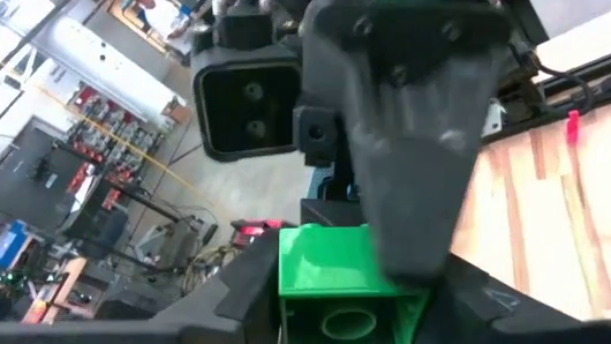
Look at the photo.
sensor-to-spot at (334, 22) distance: 0.11 m
shallower of the green block at (289, 291) and the spot at (205, 261): The green block at (289, 291)
deeper object, the spot at (22, 259) vs the spot at (428, 126): The spot at (22, 259)
